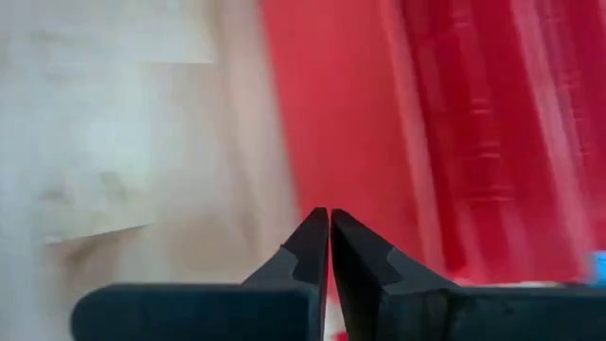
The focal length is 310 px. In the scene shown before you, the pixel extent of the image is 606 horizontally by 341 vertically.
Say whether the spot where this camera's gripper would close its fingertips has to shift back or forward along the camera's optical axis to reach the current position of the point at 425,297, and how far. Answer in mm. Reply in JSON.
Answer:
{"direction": "back", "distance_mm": 66}

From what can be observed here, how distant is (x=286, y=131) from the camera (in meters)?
0.192

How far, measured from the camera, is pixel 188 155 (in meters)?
0.165

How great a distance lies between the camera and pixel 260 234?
17.9 cm

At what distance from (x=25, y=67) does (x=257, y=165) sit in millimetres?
116

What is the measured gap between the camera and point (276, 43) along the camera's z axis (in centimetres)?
18.9

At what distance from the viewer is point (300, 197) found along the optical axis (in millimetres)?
189

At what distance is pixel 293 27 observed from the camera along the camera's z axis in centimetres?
17.8

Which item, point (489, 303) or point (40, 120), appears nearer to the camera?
point (489, 303)

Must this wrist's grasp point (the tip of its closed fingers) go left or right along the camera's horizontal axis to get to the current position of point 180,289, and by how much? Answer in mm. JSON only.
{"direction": "left", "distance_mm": 24}

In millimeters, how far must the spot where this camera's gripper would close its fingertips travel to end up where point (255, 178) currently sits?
82

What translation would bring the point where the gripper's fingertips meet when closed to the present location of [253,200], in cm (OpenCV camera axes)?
(-3.8, -0.1, 7.0)

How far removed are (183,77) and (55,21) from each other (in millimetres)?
60

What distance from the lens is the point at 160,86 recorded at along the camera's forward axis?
0.162m

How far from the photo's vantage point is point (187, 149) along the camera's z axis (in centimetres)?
16.5

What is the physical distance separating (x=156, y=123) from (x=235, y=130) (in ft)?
0.137

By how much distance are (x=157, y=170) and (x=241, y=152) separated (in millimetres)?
46

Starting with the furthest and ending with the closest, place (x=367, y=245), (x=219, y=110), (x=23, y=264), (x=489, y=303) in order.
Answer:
(x=219, y=110) > (x=23, y=264) > (x=367, y=245) > (x=489, y=303)

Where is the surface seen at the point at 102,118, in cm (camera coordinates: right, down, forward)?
(-9.6, -2.4, 14.8)

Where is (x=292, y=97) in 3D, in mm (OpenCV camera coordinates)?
(-5, -43, 184)

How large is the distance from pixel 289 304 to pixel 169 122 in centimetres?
15.0

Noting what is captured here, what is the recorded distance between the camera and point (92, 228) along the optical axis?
142 millimetres

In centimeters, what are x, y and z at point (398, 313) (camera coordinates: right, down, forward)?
(1.6, 2.4, 5.2)

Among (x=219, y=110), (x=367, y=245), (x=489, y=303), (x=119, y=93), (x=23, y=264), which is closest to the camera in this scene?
(x=489, y=303)

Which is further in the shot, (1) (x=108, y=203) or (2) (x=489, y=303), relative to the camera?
(1) (x=108, y=203)

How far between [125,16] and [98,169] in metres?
0.080

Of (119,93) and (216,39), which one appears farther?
(216,39)
